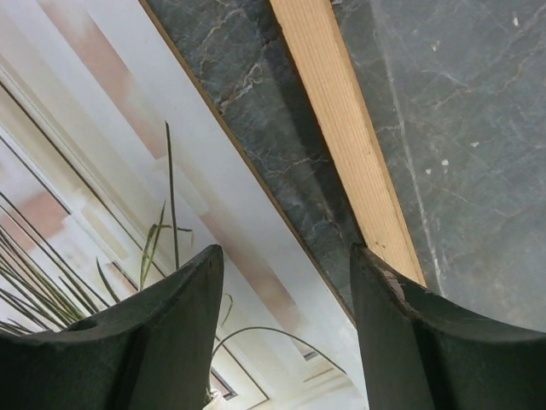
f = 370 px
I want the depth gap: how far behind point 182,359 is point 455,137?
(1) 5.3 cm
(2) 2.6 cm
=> (1) 5.3 cm
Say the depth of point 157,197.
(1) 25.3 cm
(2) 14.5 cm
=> (2) 14.5 cm
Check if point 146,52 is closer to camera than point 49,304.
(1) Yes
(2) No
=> (1) Yes
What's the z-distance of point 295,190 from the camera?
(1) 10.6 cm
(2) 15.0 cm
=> (2) 15.0 cm
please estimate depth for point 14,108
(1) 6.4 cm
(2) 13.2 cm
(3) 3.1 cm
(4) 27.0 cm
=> (2) 13.2 cm
